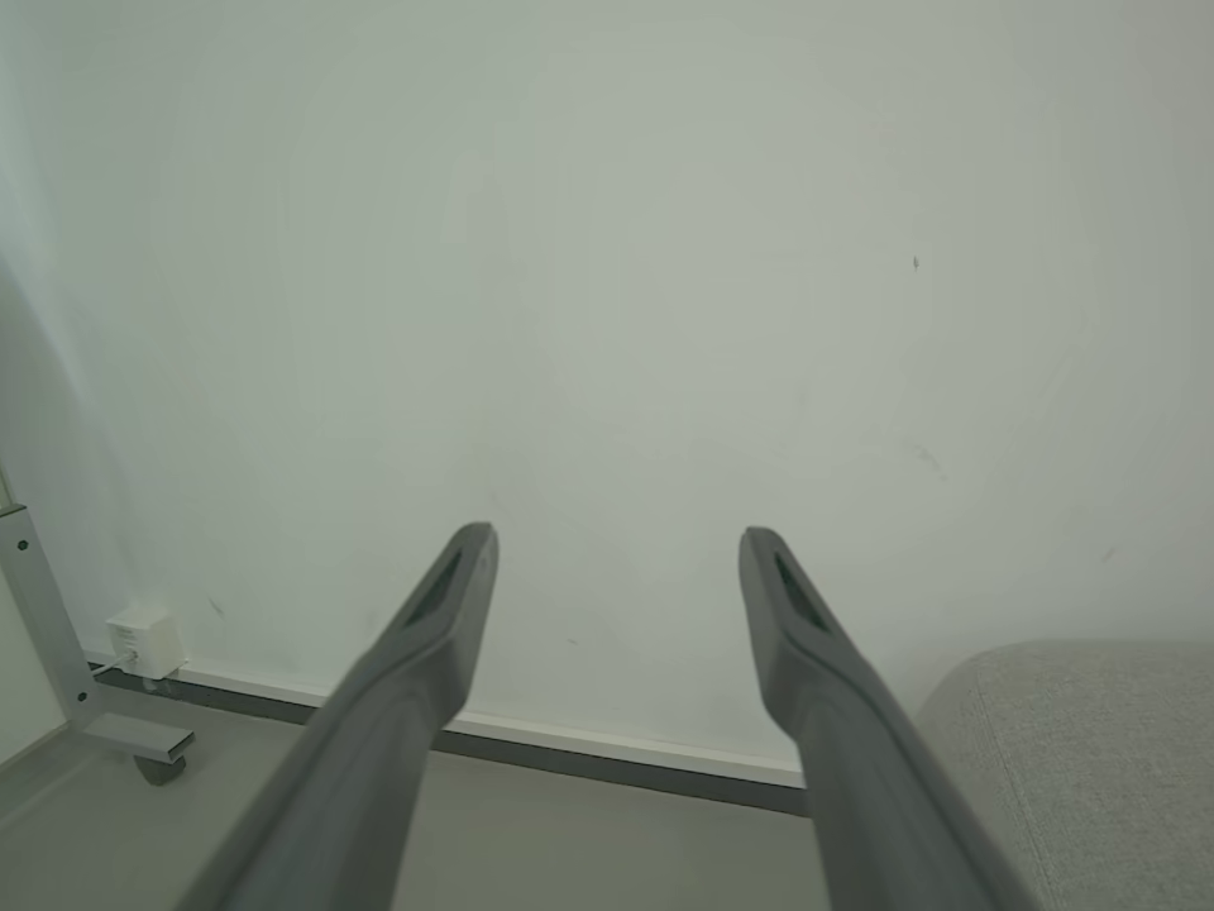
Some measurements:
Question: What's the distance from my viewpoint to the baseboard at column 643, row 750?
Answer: 74 cm

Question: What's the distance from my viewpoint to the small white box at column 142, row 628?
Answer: 88 cm

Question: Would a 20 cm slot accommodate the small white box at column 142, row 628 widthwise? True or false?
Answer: true

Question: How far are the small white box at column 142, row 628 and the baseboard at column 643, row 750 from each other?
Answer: 75 cm

